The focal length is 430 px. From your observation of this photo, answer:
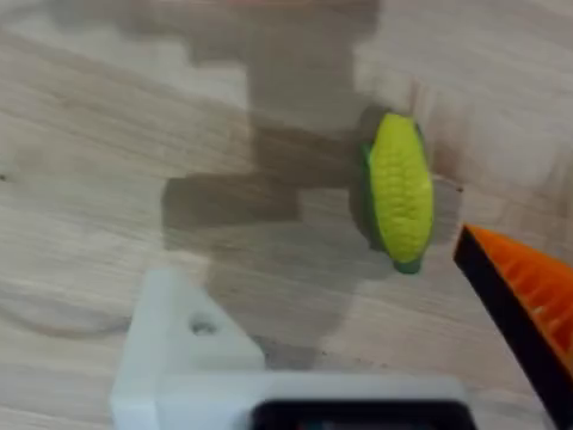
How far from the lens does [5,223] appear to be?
235 millimetres

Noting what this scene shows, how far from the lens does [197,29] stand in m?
0.224

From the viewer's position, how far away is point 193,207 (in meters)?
0.252

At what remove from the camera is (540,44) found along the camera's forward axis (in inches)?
10.32

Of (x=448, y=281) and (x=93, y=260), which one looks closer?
(x=93, y=260)

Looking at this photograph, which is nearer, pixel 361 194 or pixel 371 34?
pixel 371 34

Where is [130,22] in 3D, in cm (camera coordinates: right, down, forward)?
(-7.9, -9.8, 21.7)

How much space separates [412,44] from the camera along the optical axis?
0.814 feet

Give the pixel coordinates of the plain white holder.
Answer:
(182,356)

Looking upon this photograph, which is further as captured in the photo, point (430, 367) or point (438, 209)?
point (430, 367)

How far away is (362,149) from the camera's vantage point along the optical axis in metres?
0.254

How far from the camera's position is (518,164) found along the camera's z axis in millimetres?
283

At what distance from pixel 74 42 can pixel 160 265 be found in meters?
0.130

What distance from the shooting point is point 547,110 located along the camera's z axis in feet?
0.903

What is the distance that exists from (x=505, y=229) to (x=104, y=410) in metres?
0.293

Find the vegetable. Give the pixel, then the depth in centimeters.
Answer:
(399,190), 24.2 centimeters

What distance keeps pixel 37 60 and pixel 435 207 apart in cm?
24.2

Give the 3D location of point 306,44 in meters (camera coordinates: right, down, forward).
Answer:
(0.010, -0.092, 0.237)

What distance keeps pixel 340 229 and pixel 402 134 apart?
0.070 meters
